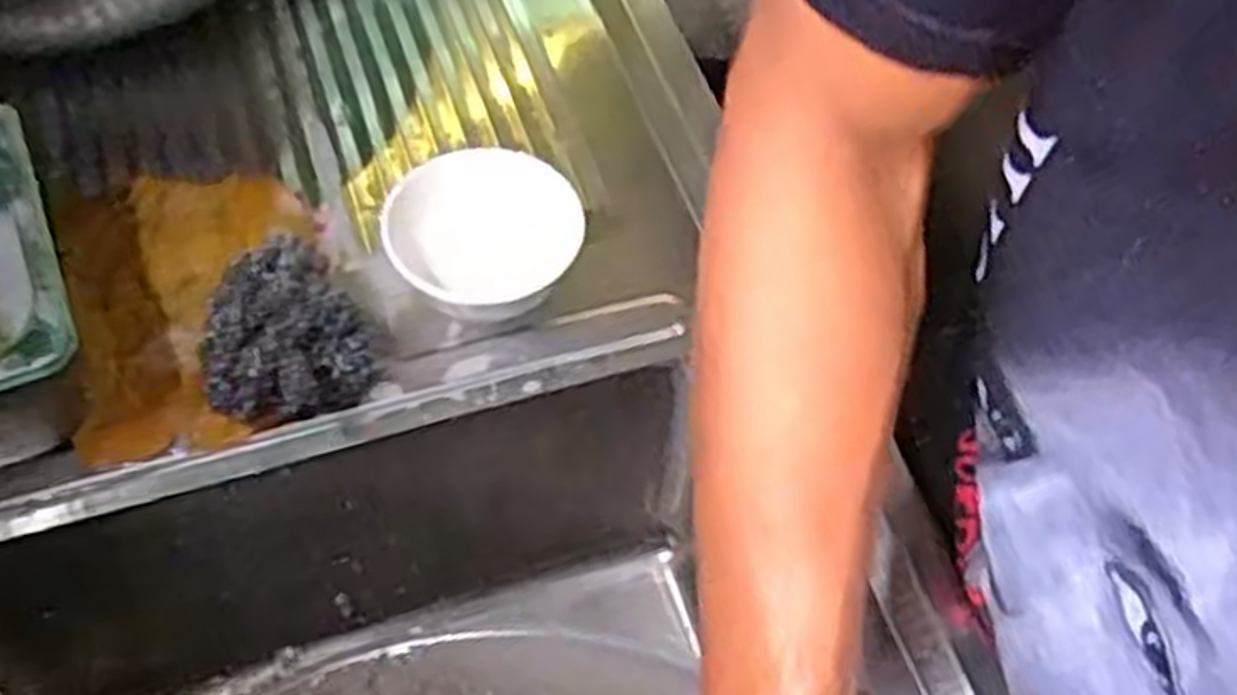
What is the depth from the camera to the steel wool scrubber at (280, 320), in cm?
59.3
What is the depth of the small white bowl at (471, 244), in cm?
63.0
